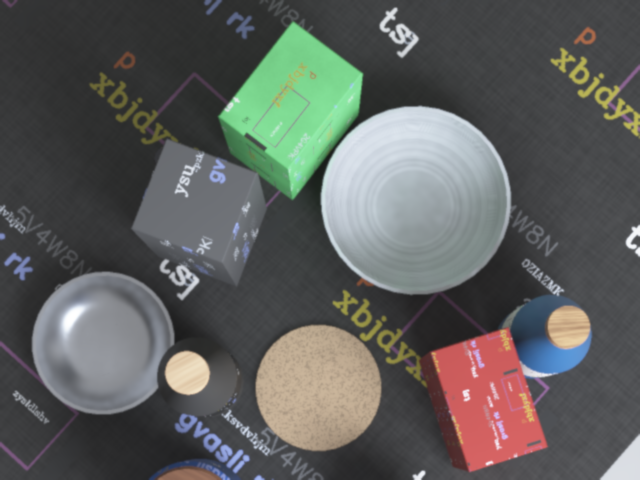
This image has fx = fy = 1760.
Query: How far is the bowl seen at [101, 342] from where the picture was taken?
a: 2.7 m
b: 5.0 m
c: 0.8 m
d: 1.5 m
Result: d
Query: From the bowl seen at [101, 342], how far is the spot at [297, 211]?
a: 0.2 m
b: 0.1 m
Result: a
Query: Estimate the camera's range to the box seen at [292, 110].
a: 1.3 m
b: 2.2 m
c: 3.7 m
d: 0.8 m
Result: a
